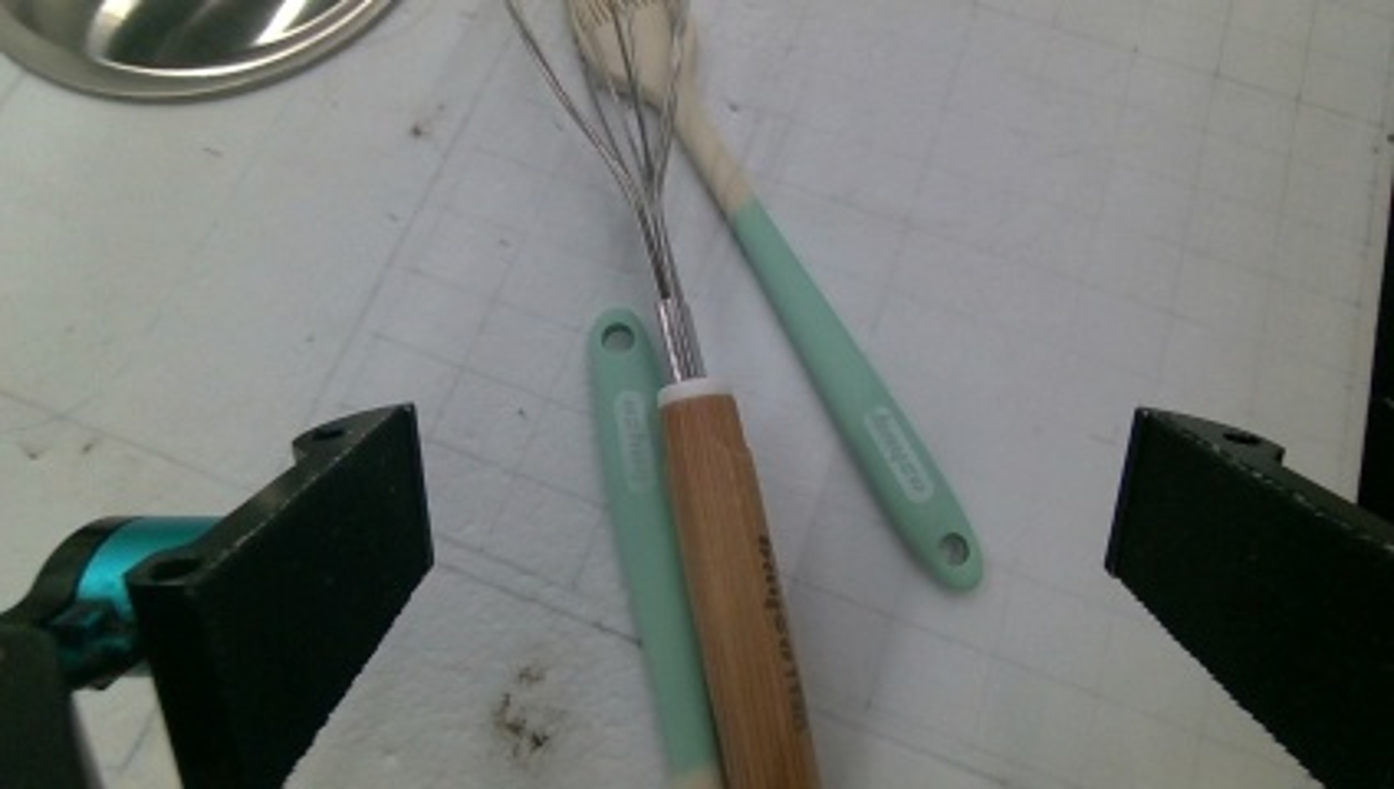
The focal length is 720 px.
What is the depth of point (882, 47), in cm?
20.8
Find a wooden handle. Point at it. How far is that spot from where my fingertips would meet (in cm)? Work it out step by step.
Where the fingertips would meet: pixel (758, 440), depth: about 11.4 cm
Wooden handle: pixel (724, 534), depth: about 14.6 cm
Forward = object depth - fingertip depth = 14.6 - 11.4 = 3.2 cm
Right of the fingertips: about -0.4 cm
Down from the fingertips: about 2.1 cm
Straight-line distance = sqrt(forward^2 + right^2 + down^2) = sqrt(3.2^2 + (-0.4)^2 + 2.1^2) = 3.8 cm
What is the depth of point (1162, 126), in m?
0.201
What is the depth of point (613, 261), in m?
0.188
